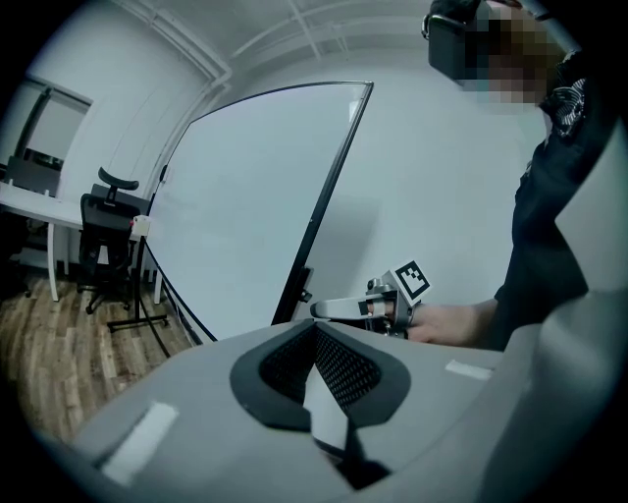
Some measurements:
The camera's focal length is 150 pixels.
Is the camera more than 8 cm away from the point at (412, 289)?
Yes
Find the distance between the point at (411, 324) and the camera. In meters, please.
0.179
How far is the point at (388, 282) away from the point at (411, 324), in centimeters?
7.3
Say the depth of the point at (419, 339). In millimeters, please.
173
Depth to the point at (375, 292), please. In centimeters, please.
21.5
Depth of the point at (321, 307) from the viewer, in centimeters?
20.3
